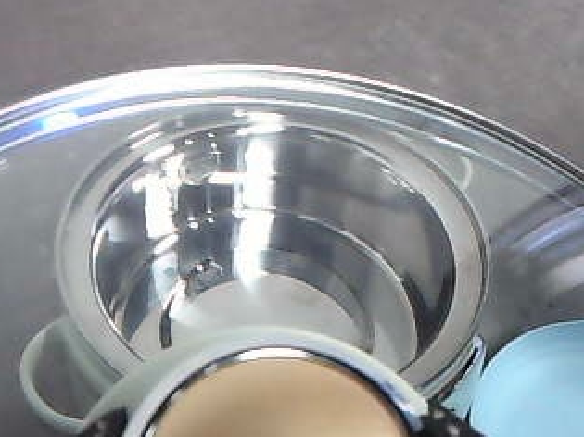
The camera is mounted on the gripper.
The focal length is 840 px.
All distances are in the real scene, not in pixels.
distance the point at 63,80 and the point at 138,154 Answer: 29.0 centimeters.
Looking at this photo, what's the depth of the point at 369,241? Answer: 49.4 centimeters.
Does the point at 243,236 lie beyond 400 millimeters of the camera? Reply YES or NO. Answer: YES.
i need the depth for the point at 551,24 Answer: 84.3 centimeters.
